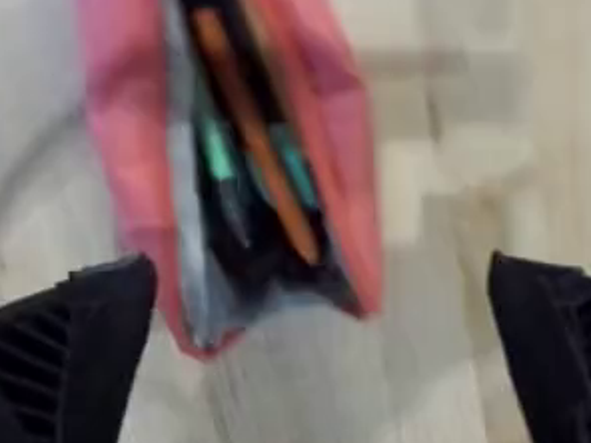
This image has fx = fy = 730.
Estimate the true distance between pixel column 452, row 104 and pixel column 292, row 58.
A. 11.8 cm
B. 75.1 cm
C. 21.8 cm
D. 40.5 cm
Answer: A
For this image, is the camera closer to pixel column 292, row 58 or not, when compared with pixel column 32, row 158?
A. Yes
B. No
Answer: A
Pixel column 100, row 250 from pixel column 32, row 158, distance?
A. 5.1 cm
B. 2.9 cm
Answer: A
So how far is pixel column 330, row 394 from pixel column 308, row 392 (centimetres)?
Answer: 1.1 cm.
